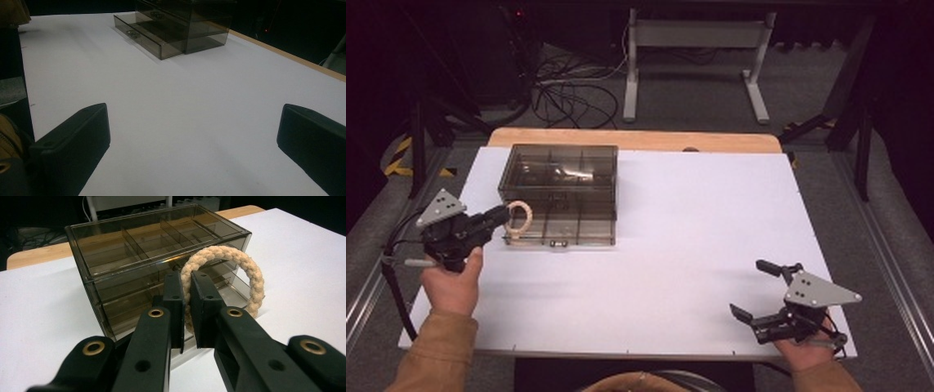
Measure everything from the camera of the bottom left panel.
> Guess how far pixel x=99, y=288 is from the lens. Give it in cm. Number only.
18.2
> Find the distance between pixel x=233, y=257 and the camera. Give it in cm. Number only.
10.5
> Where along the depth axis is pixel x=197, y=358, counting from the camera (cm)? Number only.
23.3
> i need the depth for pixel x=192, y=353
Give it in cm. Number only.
23.7
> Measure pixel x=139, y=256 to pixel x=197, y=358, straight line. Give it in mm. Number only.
161
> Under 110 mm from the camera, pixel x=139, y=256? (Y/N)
N.
